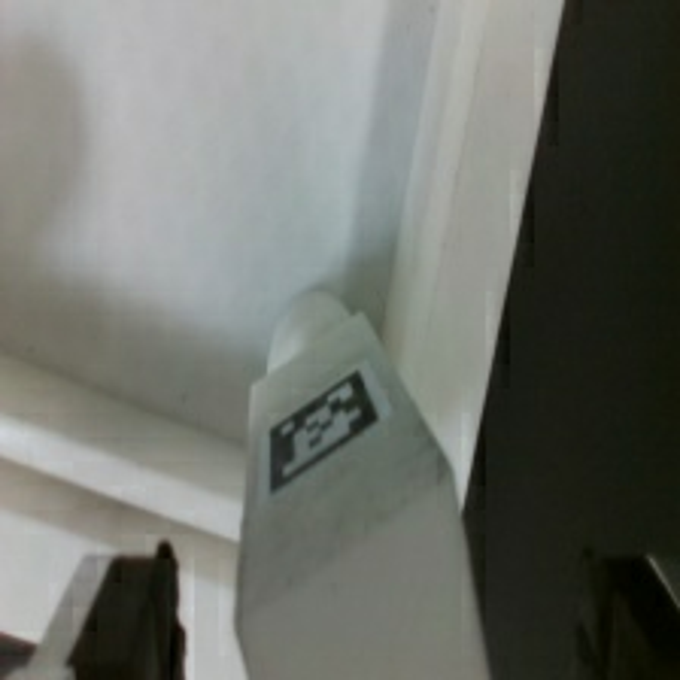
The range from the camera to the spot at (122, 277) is 0.150 metres.
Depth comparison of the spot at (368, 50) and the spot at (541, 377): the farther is the spot at (541, 377).
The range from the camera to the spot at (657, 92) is 0.171 metres.
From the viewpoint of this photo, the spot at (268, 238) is 0.155 metres away.
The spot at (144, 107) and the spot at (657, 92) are 0.174 metres apart.
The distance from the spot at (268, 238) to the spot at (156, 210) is 0.035 metres.
